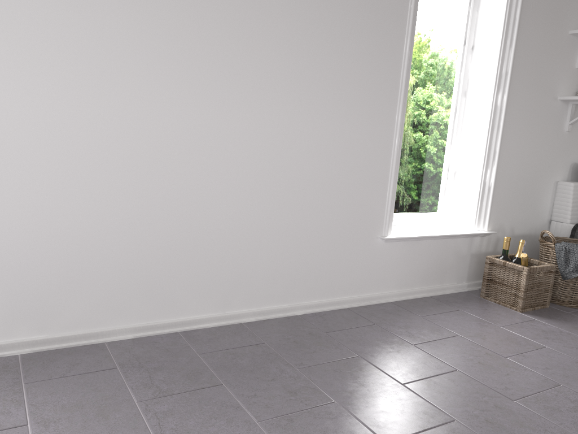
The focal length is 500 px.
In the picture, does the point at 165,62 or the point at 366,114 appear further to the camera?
the point at 366,114

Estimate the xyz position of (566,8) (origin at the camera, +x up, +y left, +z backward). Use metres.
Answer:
(1.31, -1.74, -3.13)

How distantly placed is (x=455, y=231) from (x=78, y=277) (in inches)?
82.8

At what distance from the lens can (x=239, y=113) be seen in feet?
7.01

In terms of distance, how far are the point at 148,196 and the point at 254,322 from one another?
78cm

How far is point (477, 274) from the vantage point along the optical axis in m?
3.17

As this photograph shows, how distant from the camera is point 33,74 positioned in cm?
172

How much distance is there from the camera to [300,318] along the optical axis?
2430mm

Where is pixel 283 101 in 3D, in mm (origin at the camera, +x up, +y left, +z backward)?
(515, 24, -2234)

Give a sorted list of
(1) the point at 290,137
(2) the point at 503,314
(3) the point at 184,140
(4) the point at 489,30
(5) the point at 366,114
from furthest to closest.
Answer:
(4) the point at 489,30 → (2) the point at 503,314 → (5) the point at 366,114 → (1) the point at 290,137 → (3) the point at 184,140

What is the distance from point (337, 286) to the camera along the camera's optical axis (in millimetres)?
2598

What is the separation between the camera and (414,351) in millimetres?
2162

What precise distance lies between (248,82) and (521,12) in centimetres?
184

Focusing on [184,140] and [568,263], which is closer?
[184,140]

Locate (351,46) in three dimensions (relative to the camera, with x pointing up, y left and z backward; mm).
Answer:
(804, -295, -2364)

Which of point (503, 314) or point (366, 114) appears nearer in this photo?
point (366, 114)

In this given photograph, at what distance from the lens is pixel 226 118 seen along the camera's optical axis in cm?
211

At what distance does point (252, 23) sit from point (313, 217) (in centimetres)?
92

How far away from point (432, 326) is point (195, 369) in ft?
4.04

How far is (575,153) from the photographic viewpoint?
11.4 feet

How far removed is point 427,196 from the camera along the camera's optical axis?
3.19m

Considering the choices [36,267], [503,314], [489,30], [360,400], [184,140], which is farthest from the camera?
[489,30]

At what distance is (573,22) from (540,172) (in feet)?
3.17
